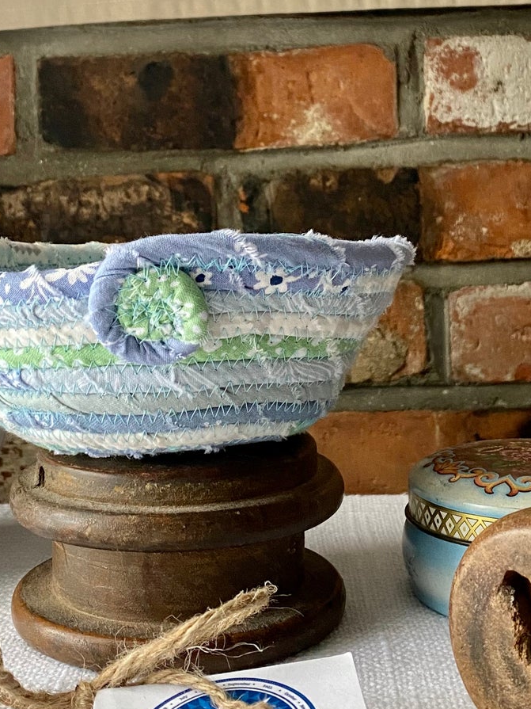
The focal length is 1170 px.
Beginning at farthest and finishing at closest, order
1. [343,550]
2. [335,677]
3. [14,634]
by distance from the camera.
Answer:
[343,550]
[14,634]
[335,677]

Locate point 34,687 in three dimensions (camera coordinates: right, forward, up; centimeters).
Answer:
(-11, 57, -15)

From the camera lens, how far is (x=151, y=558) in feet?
1.90

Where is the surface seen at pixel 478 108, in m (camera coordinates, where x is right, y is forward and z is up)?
(0.16, 0.87, 0.19)

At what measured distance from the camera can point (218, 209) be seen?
0.89 metres

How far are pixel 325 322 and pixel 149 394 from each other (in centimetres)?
9

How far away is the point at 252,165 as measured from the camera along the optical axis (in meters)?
0.88

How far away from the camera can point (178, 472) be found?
575 millimetres

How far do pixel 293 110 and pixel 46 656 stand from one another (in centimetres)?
44

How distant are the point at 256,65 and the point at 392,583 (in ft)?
1.28

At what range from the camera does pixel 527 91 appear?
0.87 meters

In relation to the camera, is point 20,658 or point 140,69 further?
point 140,69

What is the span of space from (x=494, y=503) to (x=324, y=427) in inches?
13.0

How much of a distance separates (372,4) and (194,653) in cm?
49

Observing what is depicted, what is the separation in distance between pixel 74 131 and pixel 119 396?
0.39m

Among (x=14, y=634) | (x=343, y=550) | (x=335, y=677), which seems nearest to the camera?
(x=335, y=677)

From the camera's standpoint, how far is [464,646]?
0.48 meters

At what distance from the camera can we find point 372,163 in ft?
2.89

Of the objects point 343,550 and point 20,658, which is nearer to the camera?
point 20,658

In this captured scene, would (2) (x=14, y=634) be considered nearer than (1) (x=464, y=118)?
Yes

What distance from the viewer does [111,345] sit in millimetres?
514

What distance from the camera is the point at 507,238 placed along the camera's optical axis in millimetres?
892

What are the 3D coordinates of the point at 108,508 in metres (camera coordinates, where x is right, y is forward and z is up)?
(-0.07, 0.57, -0.07)
